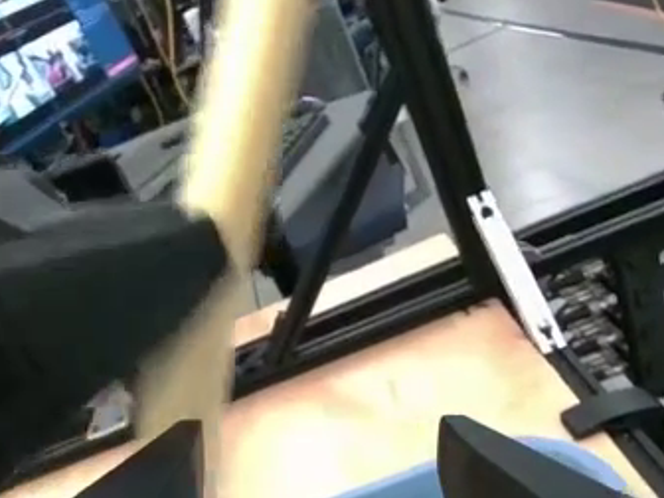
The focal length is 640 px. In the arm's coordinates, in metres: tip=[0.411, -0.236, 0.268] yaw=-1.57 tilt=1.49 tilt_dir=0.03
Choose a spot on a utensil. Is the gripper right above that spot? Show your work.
Utensil: at (236, 182)
Going straight down, the gripper lands: below the picture
Gap right in the picture ≈ 0.002 m
Gap up in the picture ≈ 0.023 m
Picture right, in the arm's axes = (cos(yaw), sin(yaw)) = (cos(-1.57), sin(-1.57)) = (0.001, -1.000)
Picture up, in the arm's axes = (-sin(yaw), cos(yaw)) = (1.000, 0.001)
Move = gap right · picture right + gap up · picture up = 0.002 · (0.001, -1.000) + 0.023 · (1.000, 0.001) = (0.023, -0.002) m
Target = tip + move = (0.411, -0.236) + (0.023, -0.002) = (0.434, -0.238) m
Length of the move = √(0.023² + (-0.002)²) = 0.023 m
Lined up (within 0.02 m)? 0.023 ≥ 0.02, so no
